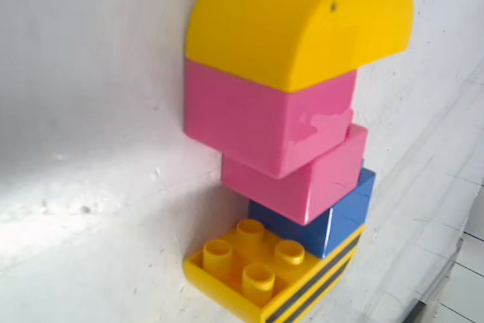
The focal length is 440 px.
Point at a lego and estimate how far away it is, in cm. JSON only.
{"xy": [290, 23], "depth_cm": 8.9}
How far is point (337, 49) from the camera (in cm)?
10.0
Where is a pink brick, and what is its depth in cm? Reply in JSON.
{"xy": [268, 128], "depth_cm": 9.8}
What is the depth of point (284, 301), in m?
0.132
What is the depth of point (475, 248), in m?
0.748
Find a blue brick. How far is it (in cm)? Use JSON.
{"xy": [337, 223], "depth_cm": 14.1}
